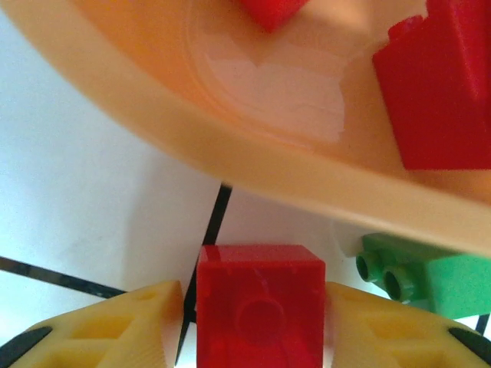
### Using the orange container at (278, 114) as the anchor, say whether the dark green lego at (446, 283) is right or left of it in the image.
right

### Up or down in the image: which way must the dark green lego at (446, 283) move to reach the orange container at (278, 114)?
up

